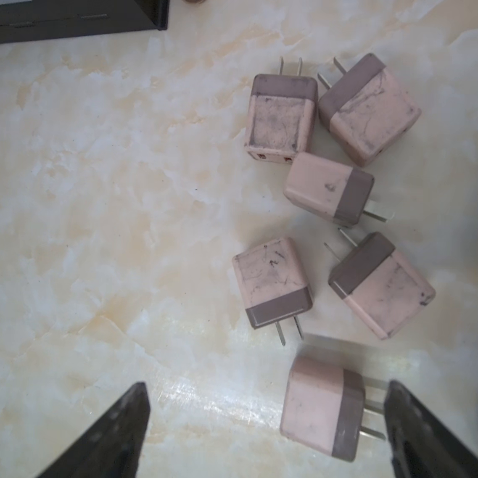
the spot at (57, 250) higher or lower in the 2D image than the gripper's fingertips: higher
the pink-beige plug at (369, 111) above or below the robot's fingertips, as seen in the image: above
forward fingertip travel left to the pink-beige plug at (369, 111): 11.5 centimetres
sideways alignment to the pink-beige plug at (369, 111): 5.6 centimetres right
